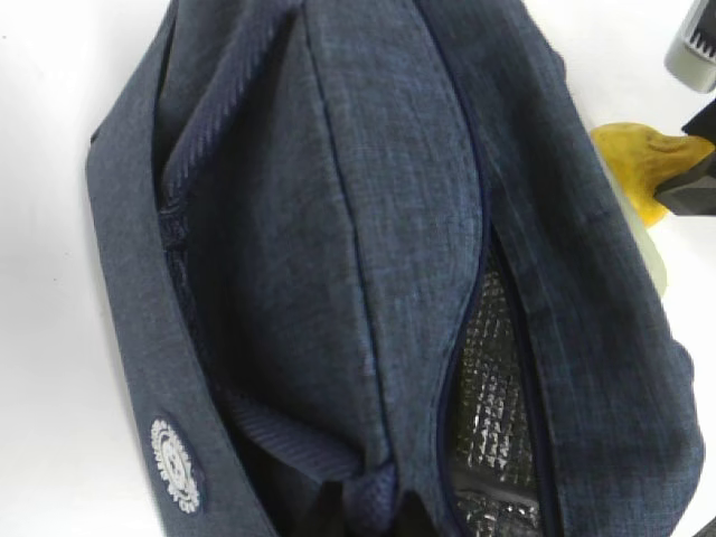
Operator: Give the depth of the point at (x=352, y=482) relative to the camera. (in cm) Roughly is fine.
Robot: Looks like 12 centimetres.
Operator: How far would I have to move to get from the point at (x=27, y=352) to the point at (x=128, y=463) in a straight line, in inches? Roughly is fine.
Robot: About 3 inches apart.
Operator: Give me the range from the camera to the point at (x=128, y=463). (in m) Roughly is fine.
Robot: The point at (x=128, y=463) sits about 0.28 metres away.
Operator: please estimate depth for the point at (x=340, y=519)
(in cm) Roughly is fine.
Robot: That's 12 centimetres.
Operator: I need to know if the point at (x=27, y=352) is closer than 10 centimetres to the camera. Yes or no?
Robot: No.
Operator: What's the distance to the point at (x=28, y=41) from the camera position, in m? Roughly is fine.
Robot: The depth is 0.30 metres.
